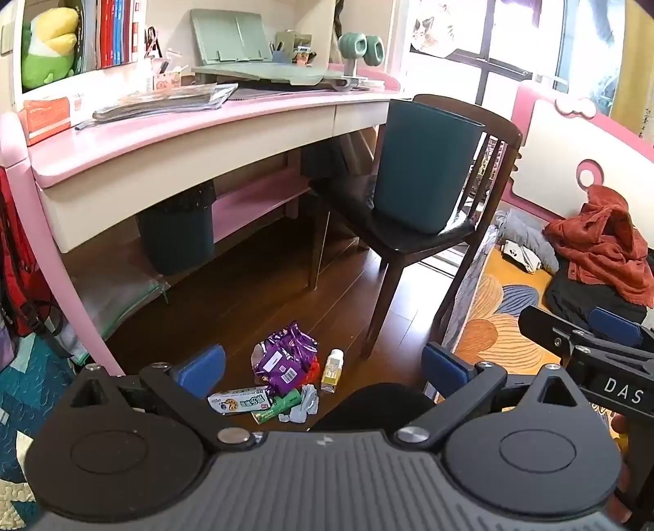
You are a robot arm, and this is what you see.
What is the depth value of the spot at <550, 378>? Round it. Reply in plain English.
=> The depth is 7cm.
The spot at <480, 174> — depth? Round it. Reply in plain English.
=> Roughly 86cm from the viewpoint.
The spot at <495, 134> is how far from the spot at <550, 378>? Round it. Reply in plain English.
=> 90cm or so.
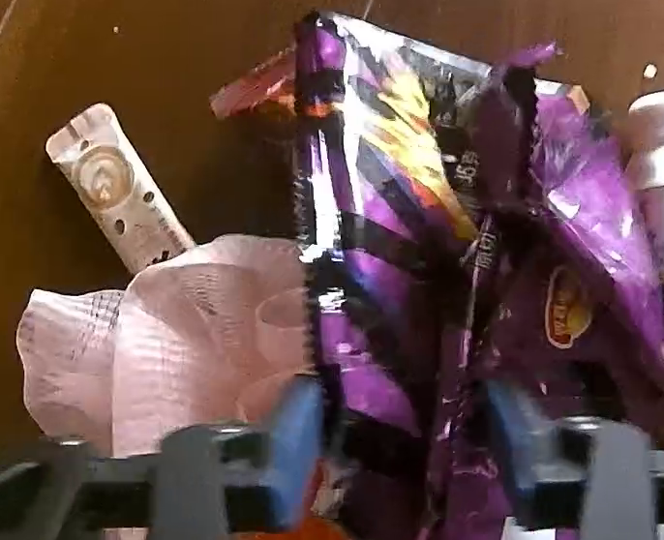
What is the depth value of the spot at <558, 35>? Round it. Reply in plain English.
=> The depth is 29cm.
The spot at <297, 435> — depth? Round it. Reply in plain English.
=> Roughly 11cm from the viewpoint.
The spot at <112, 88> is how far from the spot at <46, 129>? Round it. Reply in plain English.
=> 3cm or so.
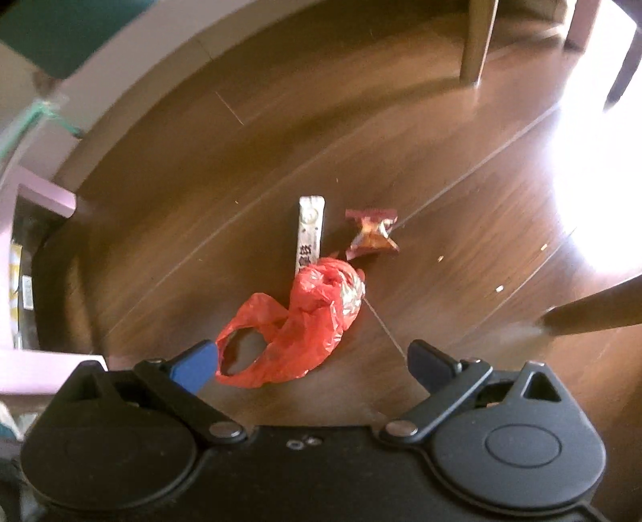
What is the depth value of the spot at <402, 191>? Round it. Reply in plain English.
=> The depth is 38cm.
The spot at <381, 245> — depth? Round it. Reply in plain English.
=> Roughly 36cm from the viewpoint.
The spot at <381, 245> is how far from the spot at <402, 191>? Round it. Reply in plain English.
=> 9cm or so.
